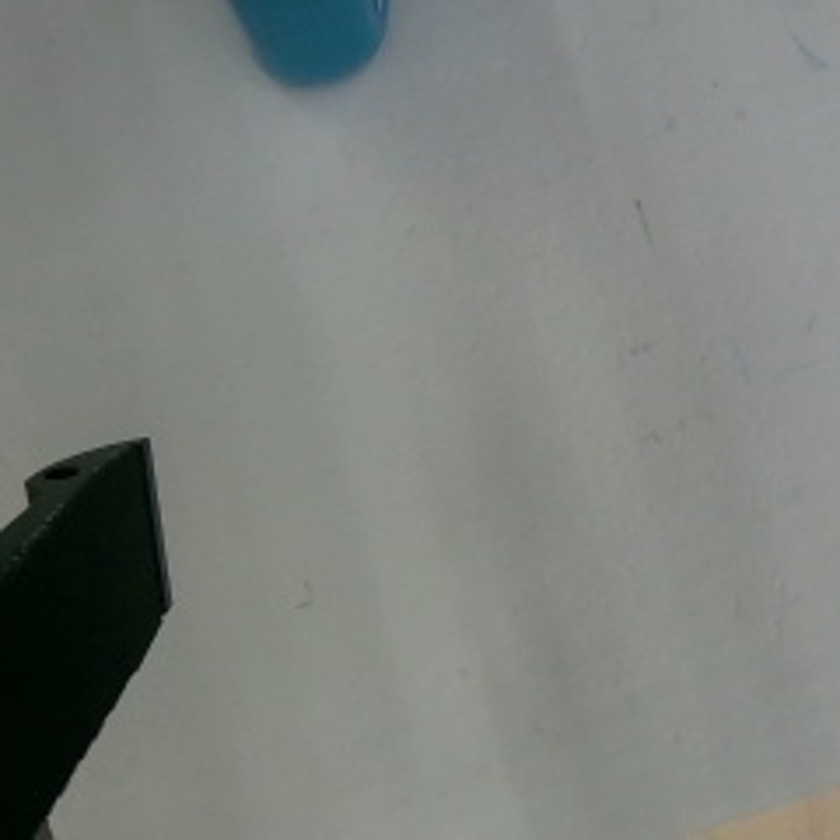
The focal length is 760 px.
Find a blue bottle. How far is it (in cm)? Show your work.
Pixel: (316, 36)
Opposite edges: (253, 43), (379, 43)
Size in the image = 379 - 253 = 126 px
Actual size ≈ 3.7 cm
Depth = focal length · actual size / size in the image = 760 · 3.7 / 126 = 22.3 cm
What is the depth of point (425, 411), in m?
0.235
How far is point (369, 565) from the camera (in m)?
0.235
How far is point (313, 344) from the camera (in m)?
0.237
